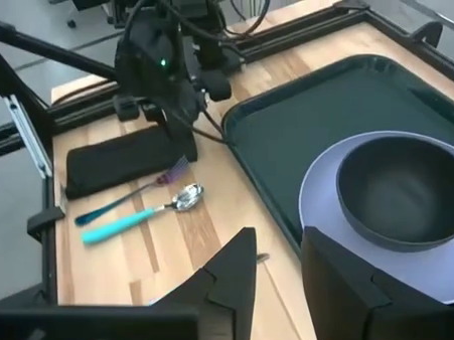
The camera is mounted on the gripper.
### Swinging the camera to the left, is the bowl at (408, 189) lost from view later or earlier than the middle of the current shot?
Earlier.

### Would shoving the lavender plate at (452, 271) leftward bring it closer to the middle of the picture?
Yes.

